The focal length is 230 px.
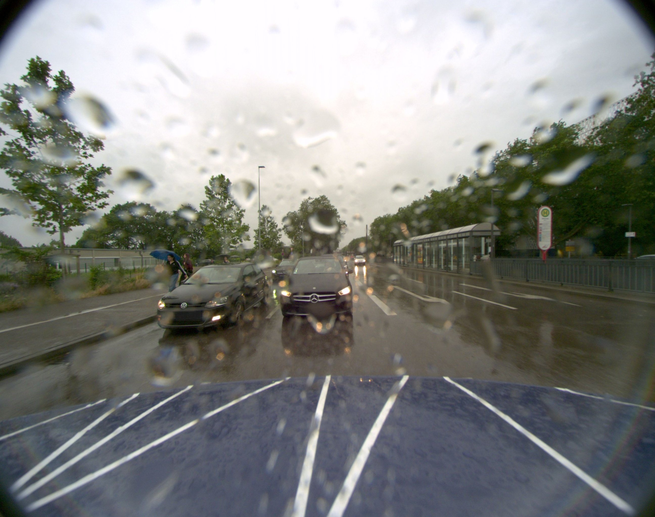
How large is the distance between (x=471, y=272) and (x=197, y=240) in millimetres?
60942

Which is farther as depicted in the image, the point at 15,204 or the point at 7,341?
the point at 15,204

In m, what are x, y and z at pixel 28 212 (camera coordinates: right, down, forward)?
(-10.20, -1.66, 7.81)

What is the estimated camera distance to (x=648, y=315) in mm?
5486

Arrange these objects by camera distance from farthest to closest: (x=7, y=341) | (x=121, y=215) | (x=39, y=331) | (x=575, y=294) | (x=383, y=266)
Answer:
(x=121, y=215) → (x=383, y=266) → (x=575, y=294) → (x=39, y=331) → (x=7, y=341)

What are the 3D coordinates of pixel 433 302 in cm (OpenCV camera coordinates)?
(344, 137, 758)

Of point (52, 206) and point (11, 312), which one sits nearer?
point (11, 312)

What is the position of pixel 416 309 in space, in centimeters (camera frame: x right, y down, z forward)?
(257, 142, 675)

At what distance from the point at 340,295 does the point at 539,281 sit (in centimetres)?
909

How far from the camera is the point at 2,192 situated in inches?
313

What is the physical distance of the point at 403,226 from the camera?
7160 cm

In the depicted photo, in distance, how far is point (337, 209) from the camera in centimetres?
6618

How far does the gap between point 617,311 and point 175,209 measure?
71519mm

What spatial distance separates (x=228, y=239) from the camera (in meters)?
20.2

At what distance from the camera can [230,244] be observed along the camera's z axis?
20.7 m

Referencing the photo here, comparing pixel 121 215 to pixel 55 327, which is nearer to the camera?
pixel 55 327

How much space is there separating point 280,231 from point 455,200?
30.3 meters

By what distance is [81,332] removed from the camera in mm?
5048

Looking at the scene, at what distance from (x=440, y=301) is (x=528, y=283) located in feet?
17.1

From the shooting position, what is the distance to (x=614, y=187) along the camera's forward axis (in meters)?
22.4

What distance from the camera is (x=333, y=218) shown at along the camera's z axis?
64.0 metres

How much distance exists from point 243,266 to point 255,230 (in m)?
9.76

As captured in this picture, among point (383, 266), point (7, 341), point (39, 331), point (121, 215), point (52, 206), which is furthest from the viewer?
point (121, 215)
